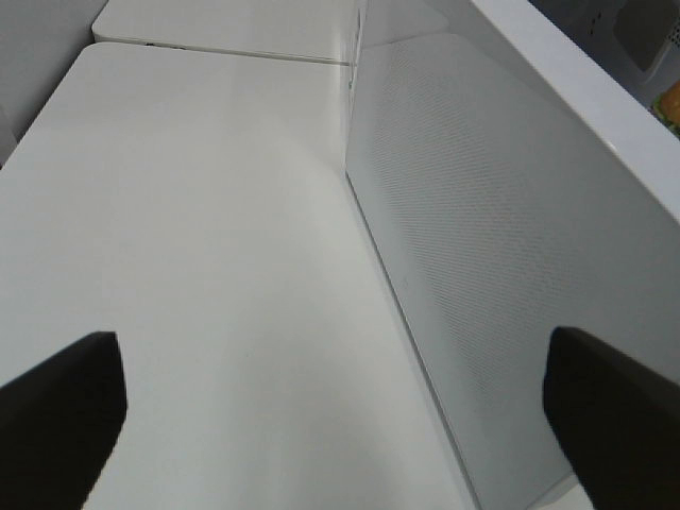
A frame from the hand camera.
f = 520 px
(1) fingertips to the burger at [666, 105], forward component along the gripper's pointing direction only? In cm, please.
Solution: about 32.8 centimeters
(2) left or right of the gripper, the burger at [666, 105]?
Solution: right
